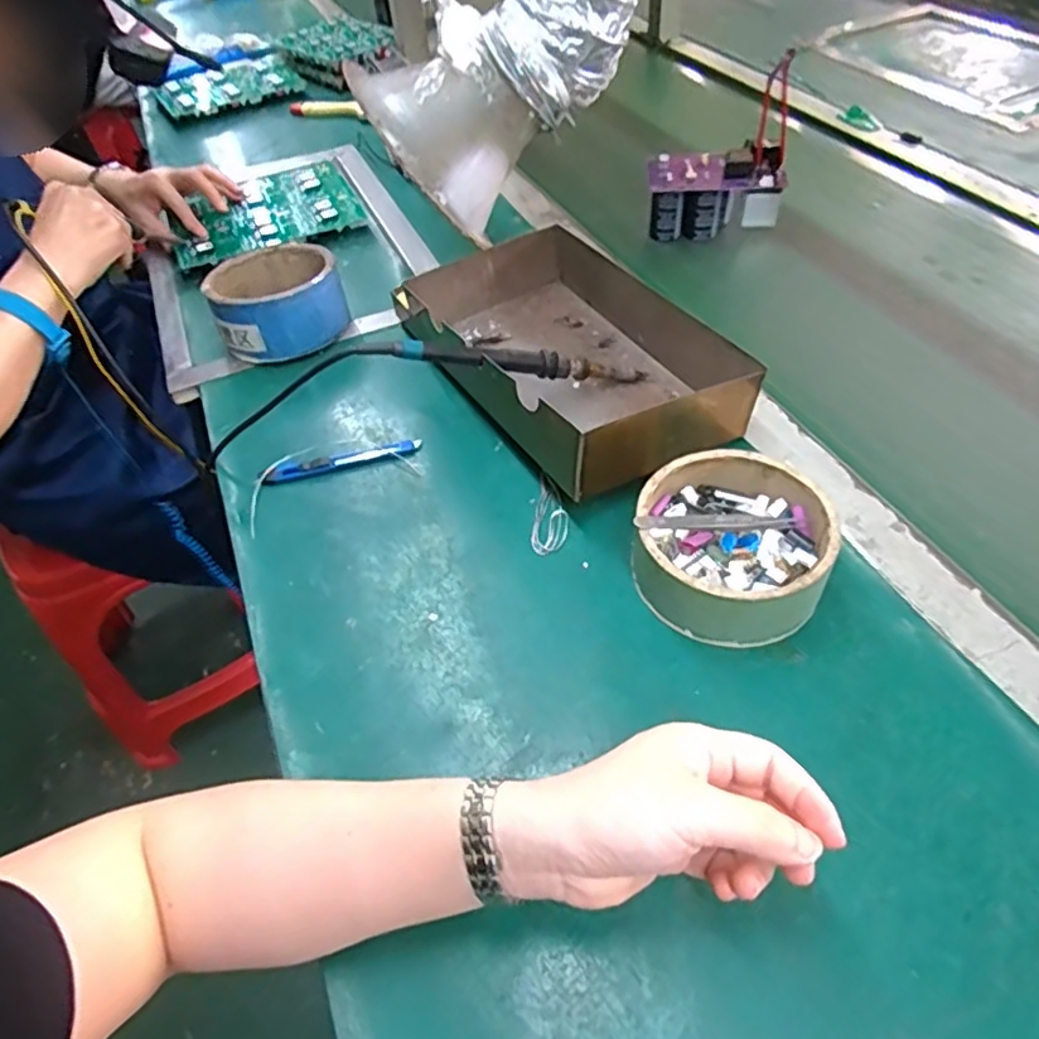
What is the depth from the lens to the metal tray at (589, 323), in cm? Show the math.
Edge pixels: (394, 290), (764, 374)
True size across the line of sight ≈ 32.3 cm
Size in pixels = √((764 − 394)² + (374 − 290)²) = 379 px
Focal length ≈ 700 px
Distance = focal length × true size ÷ size in pixels = 700 × 32.3 ÷ 379 = 59.7 cm
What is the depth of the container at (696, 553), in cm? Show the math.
Edge pixels: (631, 548), (840, 548)
True size across the line of sight ≈ 13.5 cm
Size in pixels = 840 − 631 = 209 px
Distance = focal length × true size ÷ size in pixels = 700 × 13.5 ÷ 209 = 45.2 cm
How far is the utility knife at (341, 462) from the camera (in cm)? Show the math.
Edge pixels: (262, 475), (421, 444)
True size across the line of sight ≈ 13.0 cm
Size in pixels = √((421 − 262)² + (475 − 444)²) = 162 px
Distance = focal length × true size ÷ size in pixels = 700 × 13.0 ÷ 162 = 56.2 cm
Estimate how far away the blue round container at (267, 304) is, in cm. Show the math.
Edge pixels: (215, 323), (342, 286)
True size across the line of sight ≈ 12.9 cm
Size in pixels = √((342 − 215)² + (323 − 286)²) = 132 px
Distance = focal length × true size ÷ size in pixels = 700 × 12.9 ÷ 132 = 68.4 cm
